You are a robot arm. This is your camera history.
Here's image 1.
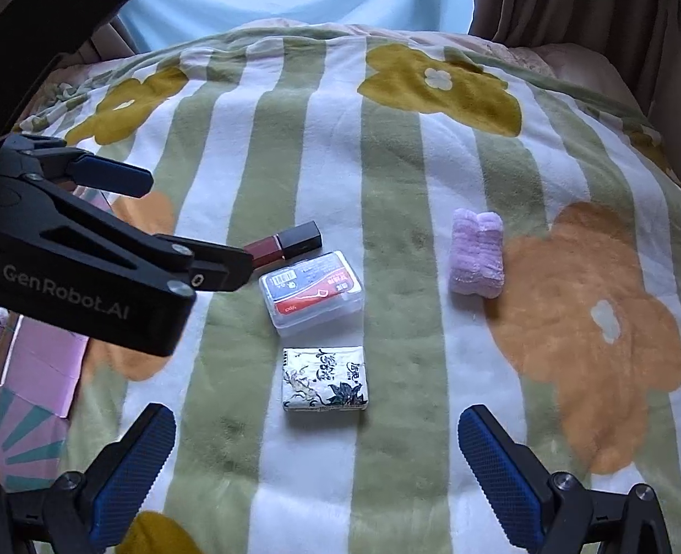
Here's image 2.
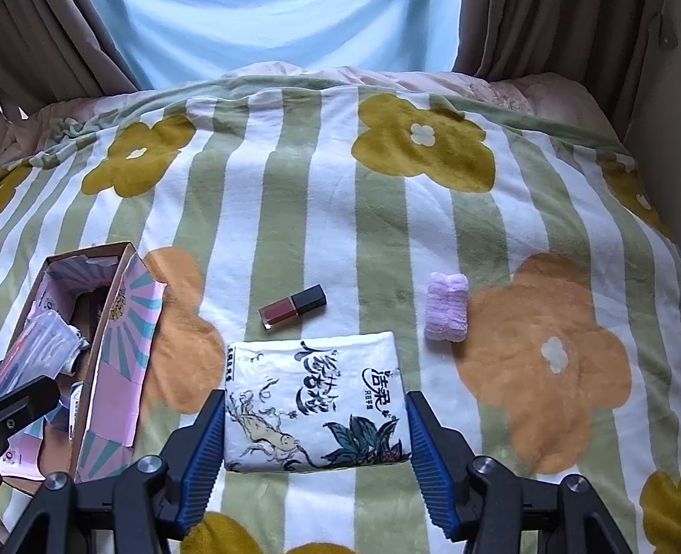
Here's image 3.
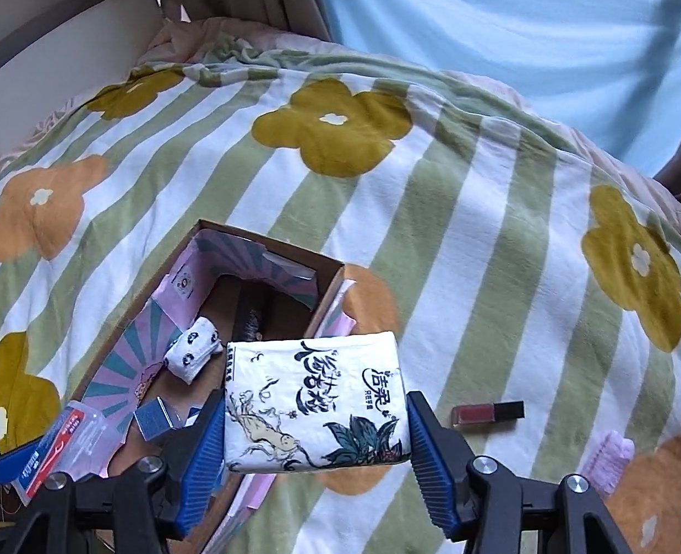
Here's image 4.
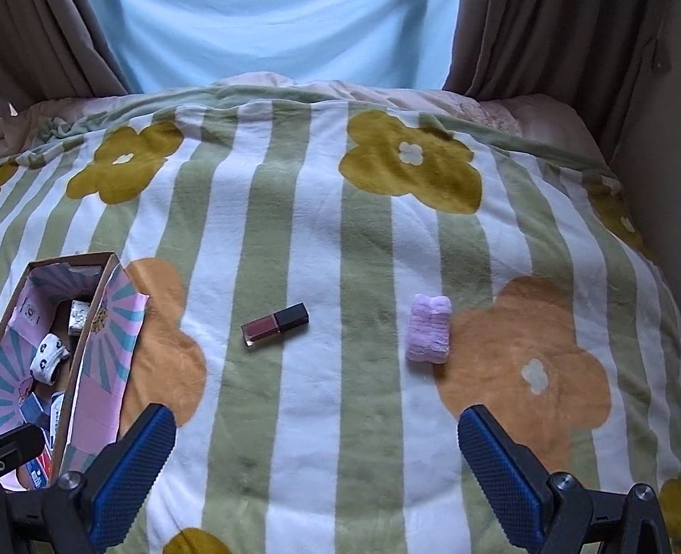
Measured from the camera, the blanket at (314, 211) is 47.8 cm away.
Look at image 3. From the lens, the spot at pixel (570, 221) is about 42.8 cm away.
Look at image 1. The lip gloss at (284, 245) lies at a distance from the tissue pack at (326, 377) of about 13.6 cm.
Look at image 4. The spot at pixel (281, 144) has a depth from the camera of 58.6 cm.
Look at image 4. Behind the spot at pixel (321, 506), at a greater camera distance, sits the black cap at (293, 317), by 11.6 cm.
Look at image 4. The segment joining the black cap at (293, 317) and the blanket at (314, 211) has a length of 16.2 cm.
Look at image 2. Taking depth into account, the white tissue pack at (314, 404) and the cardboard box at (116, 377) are 32.0 cm apart.
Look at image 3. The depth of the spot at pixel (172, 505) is 5.5 cm.
